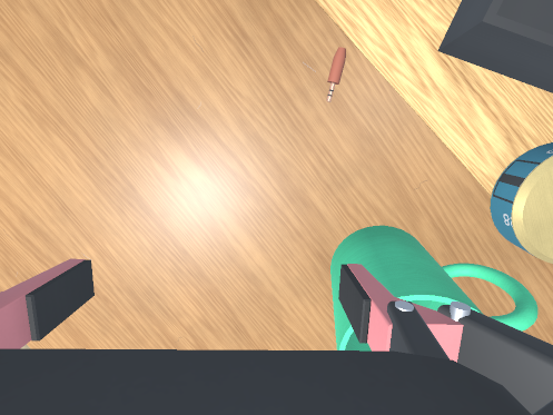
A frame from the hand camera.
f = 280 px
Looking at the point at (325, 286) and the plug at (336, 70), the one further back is the point at (325, 286).
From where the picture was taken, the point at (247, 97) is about 9.2 inches away.
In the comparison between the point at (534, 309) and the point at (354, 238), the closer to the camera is the point at (534, 309).
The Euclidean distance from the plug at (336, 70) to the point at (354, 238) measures 5.2 inches.
